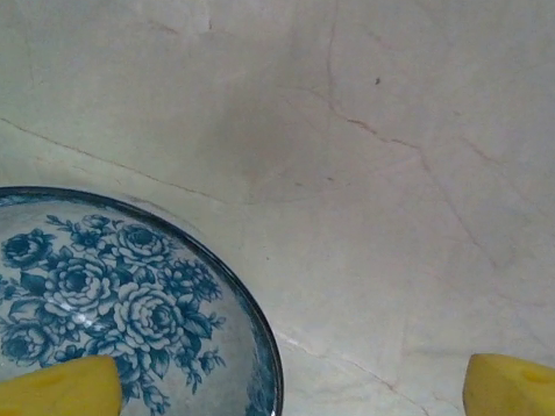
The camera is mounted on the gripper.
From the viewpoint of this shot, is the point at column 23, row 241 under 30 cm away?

Yes.

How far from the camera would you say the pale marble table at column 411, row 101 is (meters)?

0.154 m.

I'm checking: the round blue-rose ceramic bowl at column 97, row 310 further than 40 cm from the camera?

No.

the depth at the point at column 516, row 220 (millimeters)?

169 mm.

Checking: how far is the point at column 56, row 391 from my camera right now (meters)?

0.075 m.

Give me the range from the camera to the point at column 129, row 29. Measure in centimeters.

14.4 cm.

